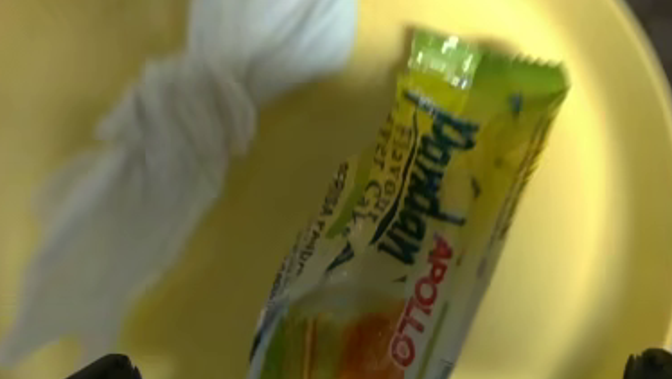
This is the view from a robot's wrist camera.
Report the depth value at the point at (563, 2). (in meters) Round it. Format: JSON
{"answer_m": 0.15}
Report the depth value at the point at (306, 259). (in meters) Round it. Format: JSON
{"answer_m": 0.14}
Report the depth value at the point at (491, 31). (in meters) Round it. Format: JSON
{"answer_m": 0.15}
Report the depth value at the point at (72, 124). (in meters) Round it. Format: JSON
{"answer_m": 0.16}
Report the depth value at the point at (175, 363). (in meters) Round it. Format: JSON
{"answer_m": 0.15}
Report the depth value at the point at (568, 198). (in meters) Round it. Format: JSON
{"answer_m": 0.15}
